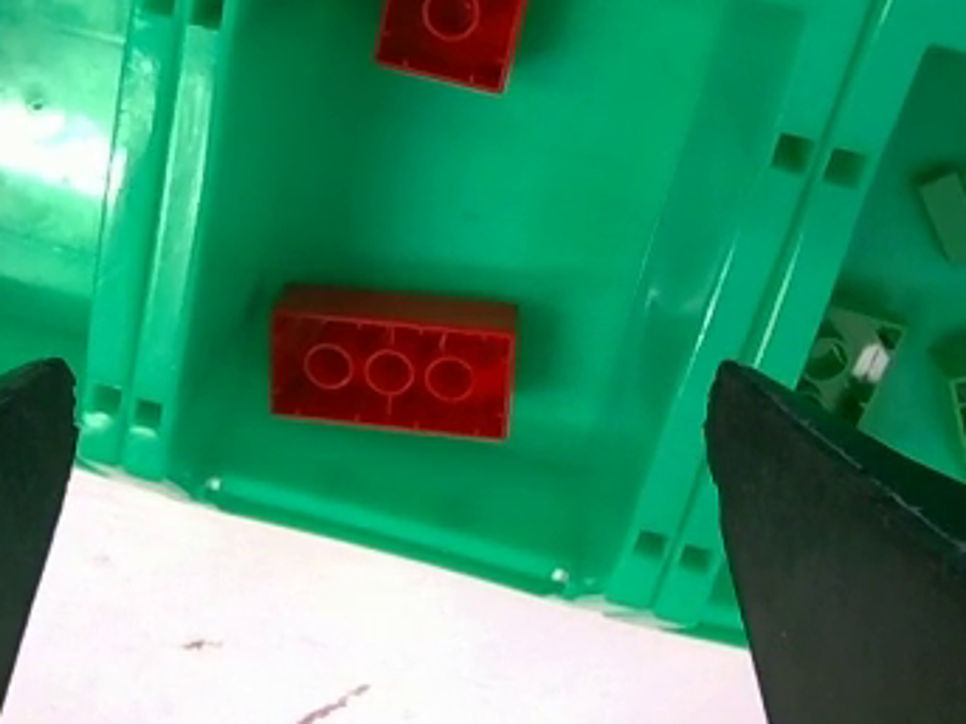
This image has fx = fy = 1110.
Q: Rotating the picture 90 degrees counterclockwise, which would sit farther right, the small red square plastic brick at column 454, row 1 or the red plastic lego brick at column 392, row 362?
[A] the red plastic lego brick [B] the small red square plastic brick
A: A
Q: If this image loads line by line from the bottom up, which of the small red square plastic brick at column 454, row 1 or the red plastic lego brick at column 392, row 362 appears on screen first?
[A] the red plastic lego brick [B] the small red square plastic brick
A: A
